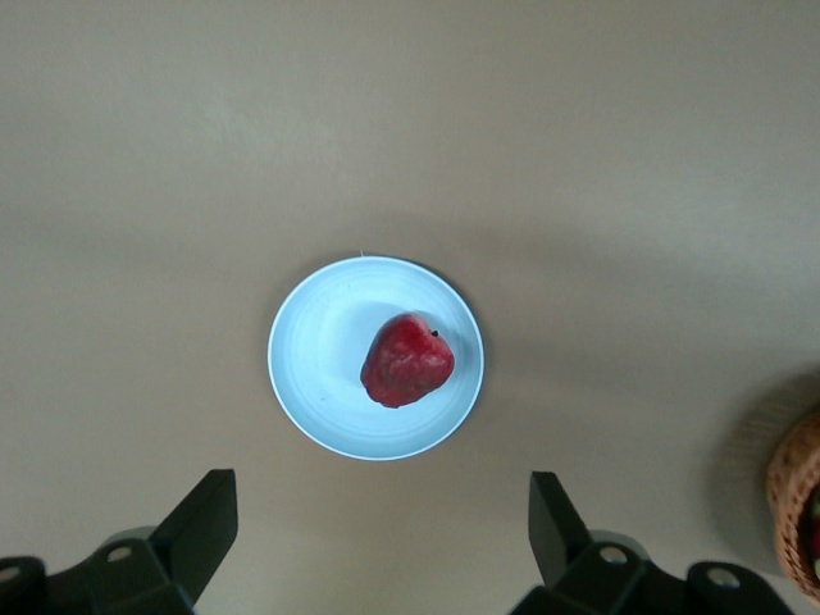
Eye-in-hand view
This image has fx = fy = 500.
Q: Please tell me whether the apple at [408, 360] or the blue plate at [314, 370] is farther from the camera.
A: The more distant is the blue plate.
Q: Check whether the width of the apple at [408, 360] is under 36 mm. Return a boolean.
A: false
